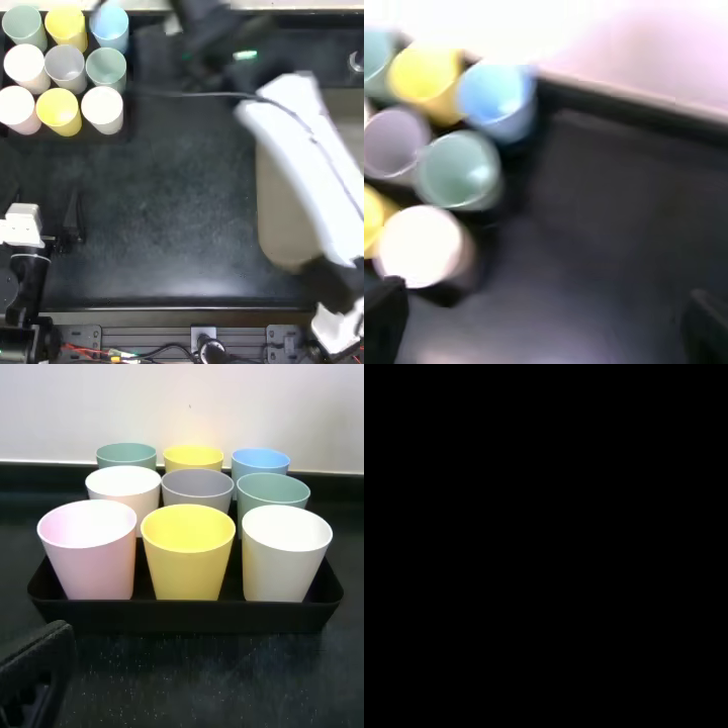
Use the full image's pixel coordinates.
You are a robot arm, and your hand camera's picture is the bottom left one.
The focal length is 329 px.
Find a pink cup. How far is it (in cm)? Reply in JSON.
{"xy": [90, 548], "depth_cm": 23.8}
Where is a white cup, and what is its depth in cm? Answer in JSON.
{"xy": [286, 551], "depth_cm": 24.5}
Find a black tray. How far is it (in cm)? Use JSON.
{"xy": [185, 613], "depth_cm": 26.6}
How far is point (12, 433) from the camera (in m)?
0.459
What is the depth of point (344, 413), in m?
0.445
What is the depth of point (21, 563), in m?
0.356
